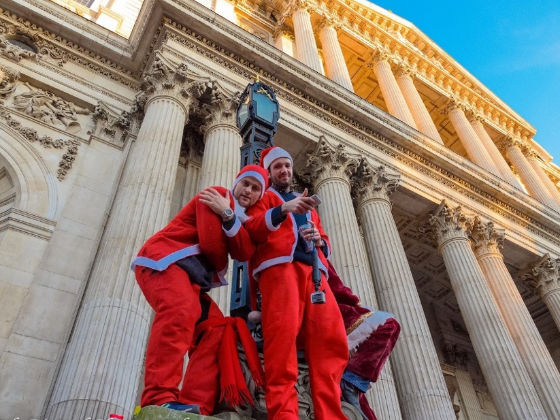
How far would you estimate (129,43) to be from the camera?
12.4m

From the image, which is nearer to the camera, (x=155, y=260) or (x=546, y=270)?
(x=155, y=260)

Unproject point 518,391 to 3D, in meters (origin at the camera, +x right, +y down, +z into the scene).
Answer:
(6.04, 4.60, 11.30)

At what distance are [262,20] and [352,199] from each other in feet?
40.3

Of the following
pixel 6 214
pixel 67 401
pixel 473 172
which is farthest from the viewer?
pixel 473 172

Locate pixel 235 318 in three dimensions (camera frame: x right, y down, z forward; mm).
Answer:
(-291, 699, 2869)

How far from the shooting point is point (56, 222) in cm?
893

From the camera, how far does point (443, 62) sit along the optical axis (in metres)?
25.2

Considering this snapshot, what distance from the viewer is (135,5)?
18.1 metres

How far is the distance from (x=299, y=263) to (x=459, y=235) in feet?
42.5

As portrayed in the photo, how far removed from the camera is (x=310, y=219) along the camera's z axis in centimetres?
341

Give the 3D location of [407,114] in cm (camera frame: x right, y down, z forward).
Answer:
(519, -392, 1822)

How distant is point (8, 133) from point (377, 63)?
16.7m

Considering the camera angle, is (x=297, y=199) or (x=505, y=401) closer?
(x=297, y=199)

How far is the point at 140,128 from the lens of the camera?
10.2m

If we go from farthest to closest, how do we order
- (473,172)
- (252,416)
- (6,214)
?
(473,172) > (6,214) > (252,416)

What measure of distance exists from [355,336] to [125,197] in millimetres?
6145

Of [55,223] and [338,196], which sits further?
[338,196]

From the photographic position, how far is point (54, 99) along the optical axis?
10951mm

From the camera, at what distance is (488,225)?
15.5 metres

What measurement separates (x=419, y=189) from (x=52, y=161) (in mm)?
10997

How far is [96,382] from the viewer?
566 centimetres

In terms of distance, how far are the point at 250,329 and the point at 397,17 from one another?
2466cm
